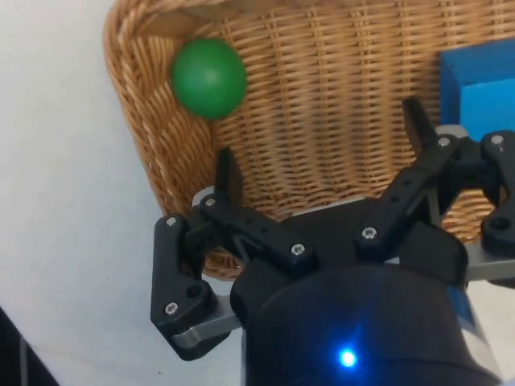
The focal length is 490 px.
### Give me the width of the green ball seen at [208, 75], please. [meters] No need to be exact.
Around 0.04 m.

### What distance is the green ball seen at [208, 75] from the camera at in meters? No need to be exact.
Around 0.27 m.

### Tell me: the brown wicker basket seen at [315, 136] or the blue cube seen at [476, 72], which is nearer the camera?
The blue cube.

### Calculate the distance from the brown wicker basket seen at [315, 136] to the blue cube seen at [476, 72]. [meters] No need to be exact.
Around 0.10 m.

